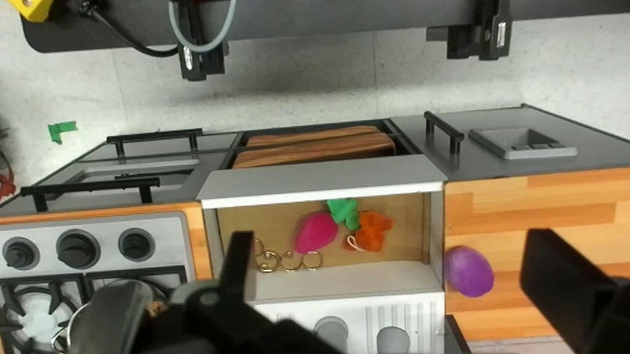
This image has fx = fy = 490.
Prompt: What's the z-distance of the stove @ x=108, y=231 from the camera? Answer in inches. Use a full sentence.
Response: The stove @ x=108, y=231 lies at roughly 25.4 inches from the camera.

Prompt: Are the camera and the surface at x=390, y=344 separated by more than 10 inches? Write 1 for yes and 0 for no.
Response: 1

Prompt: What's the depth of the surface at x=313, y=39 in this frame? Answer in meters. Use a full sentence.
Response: The depth of the surface at x=313, y=39 is 1.124 meters.

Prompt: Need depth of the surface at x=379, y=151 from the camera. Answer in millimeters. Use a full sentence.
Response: The estimated depth of the surface at x=379, y=151 from the camera is 891 millimeters.

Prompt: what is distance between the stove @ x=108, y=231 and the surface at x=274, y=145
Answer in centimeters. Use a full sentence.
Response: A straight line from the stove @ x=108, y=231 to the surface at x=274, y=145 would be 42.8 centimeters long.

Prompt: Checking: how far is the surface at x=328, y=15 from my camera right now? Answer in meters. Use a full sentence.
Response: From the viewpoint of this photo, the surface at x=328, y=15 is 0.448 meters away.

